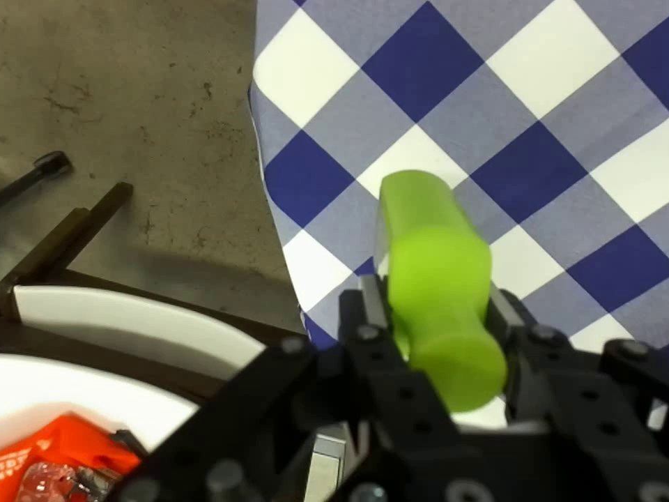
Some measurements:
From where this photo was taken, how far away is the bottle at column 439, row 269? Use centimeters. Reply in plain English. The distance between the lens and the bottle at column 439, row 269 is 14.6 cm.
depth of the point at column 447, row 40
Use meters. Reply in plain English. The point at column 447, row 40 has a depth from the camera of 0.246 m.
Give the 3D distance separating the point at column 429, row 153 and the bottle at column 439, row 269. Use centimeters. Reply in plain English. The distance separating the point at column 429, row 153 and the bottle at column 439, row 269 is roughly 14.1 cm.
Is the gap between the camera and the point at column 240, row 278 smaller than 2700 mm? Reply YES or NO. YES
